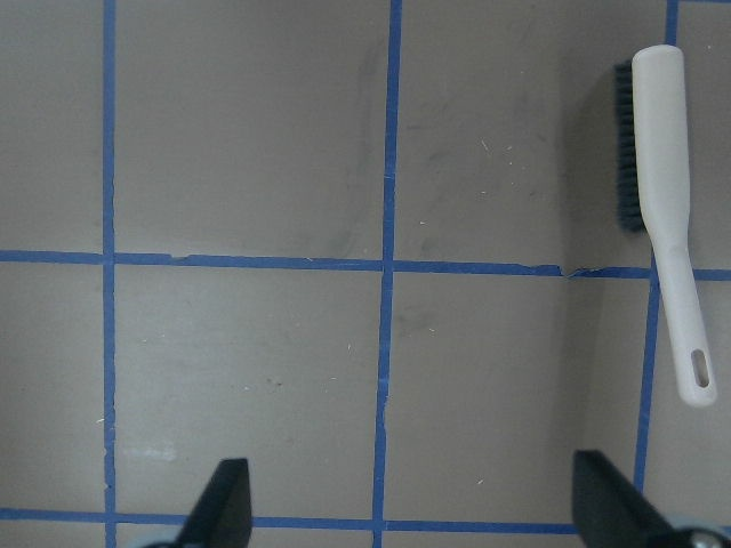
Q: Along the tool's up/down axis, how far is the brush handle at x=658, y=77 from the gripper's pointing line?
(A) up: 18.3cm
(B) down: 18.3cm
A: A
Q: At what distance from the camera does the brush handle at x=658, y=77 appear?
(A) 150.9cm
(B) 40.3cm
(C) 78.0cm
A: B
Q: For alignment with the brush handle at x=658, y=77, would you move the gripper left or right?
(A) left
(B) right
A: B
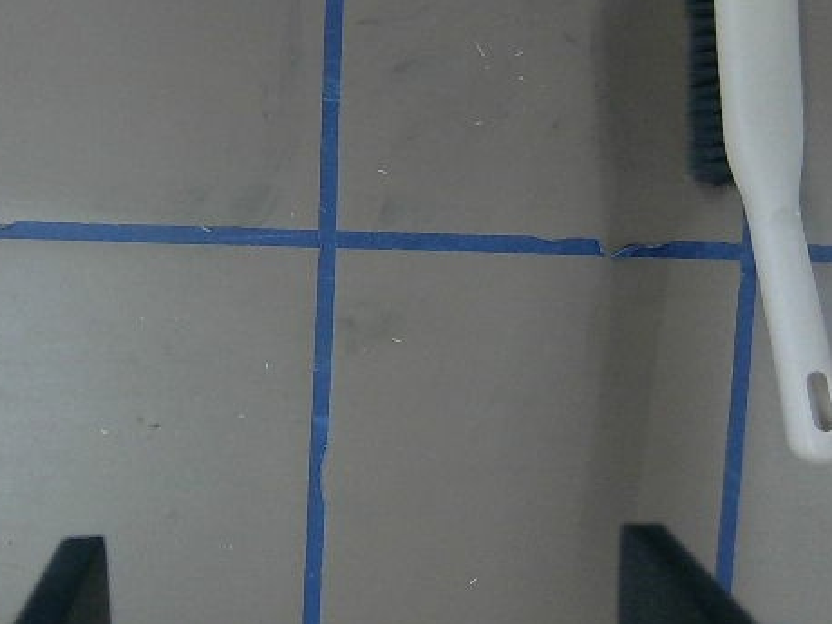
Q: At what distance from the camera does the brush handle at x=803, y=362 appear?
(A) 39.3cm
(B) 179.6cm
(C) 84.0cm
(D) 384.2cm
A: A
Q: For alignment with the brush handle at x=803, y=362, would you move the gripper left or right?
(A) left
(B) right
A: B
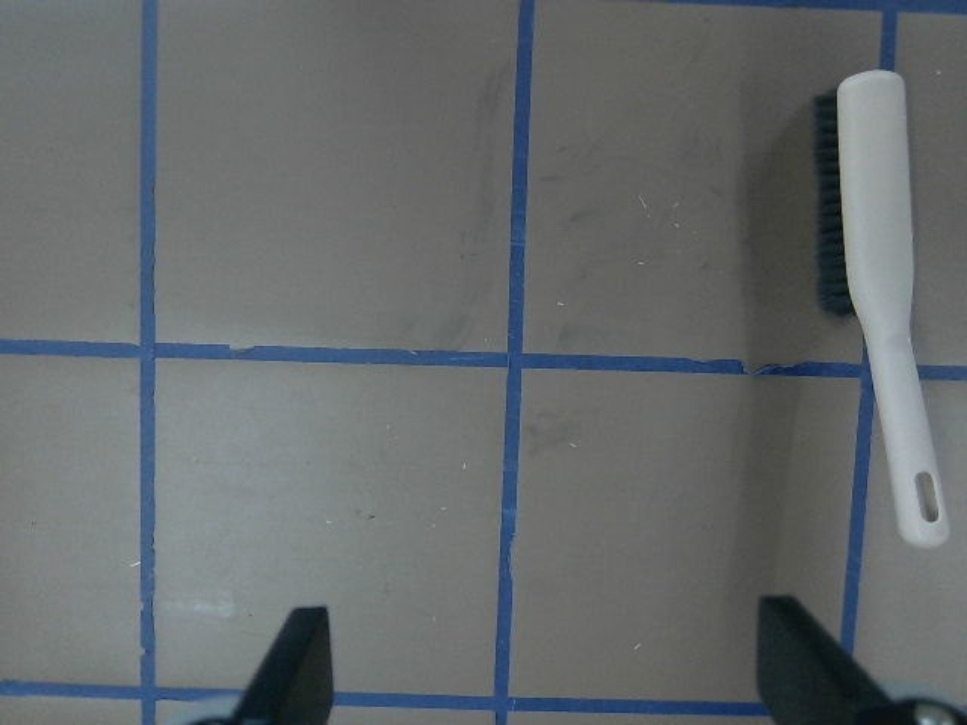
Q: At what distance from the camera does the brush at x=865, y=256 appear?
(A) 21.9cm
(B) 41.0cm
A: B
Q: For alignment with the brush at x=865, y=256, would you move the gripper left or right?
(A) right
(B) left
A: A
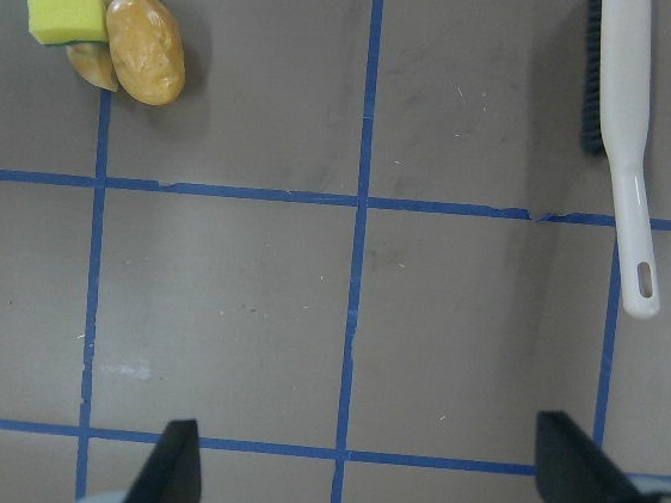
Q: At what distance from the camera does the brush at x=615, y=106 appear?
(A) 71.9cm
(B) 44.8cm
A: B
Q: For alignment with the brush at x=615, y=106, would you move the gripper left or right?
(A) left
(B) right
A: B
